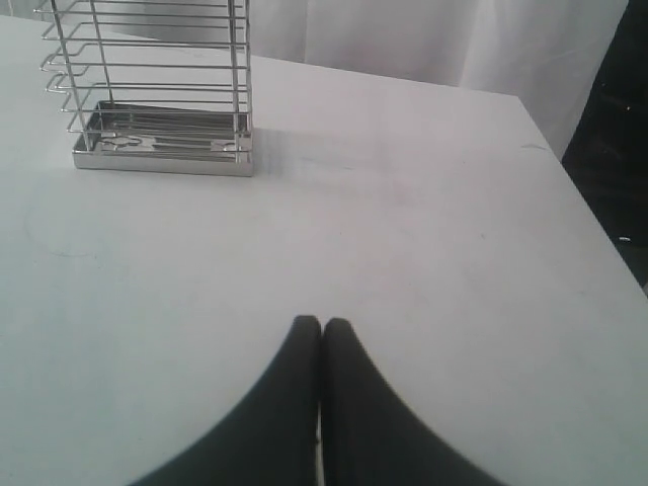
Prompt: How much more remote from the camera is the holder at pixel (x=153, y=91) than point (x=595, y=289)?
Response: Around 21.6 cm.

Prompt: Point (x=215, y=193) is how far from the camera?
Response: Around 42.8 cm.

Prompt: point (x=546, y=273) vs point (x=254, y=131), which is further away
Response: Point (x=254, y=131).

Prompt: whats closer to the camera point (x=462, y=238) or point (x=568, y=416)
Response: Point (x=568, y=416).

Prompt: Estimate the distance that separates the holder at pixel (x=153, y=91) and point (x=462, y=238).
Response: Around 39.4 cm.

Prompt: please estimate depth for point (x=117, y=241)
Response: Around 36.7 cm.

